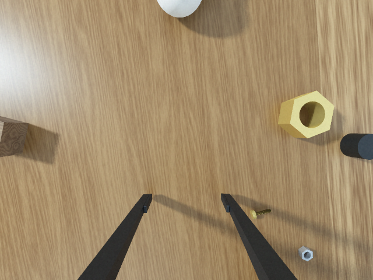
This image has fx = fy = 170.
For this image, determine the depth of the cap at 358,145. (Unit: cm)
13.7 cm
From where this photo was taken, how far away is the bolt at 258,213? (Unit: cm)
14.9 cm
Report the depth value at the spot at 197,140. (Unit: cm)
14.8 cm
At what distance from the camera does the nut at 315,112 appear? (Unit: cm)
14.2 cm
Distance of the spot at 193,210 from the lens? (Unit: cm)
15.2 cm
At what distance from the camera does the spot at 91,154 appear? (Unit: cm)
14.6 cm
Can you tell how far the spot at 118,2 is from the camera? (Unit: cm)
13.9 cm
